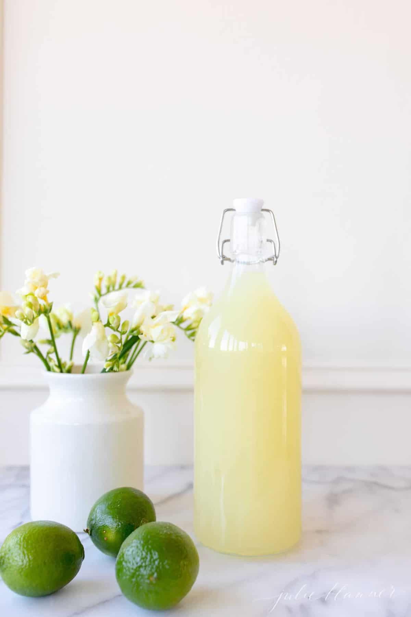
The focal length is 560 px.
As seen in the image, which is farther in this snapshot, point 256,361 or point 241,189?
point 241,189

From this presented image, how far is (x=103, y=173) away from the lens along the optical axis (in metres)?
1.08

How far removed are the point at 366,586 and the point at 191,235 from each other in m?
0.68

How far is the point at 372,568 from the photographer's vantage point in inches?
26.0

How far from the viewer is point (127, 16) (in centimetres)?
107

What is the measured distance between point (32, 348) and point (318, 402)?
0.55 meters

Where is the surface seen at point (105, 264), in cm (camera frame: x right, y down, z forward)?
(-19, -9, 108)

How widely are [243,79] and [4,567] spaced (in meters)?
0.91

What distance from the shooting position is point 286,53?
3.50 ft

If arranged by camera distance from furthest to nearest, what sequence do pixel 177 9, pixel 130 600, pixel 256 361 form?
pixel 177 9 → pixel 256 361 → pixel 130 600

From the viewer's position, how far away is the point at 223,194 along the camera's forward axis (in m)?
1.08

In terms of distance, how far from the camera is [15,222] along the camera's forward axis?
1078 mm

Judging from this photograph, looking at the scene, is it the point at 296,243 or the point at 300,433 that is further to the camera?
the point at 296,243

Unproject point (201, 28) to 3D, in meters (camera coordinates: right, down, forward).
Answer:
(-0.01, -0.54, 1.07)

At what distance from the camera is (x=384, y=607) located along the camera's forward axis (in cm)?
58

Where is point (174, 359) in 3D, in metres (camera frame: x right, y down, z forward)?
(-0.06, 0.10, 1.08)

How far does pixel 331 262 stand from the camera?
108 cm

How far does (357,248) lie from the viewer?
107 centimetres

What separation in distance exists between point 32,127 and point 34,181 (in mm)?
104

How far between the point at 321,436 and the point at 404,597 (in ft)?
1.59

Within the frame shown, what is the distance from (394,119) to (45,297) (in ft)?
2.47

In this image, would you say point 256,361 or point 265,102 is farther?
point 265,102

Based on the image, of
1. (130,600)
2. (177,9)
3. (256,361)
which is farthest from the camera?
(177,9)
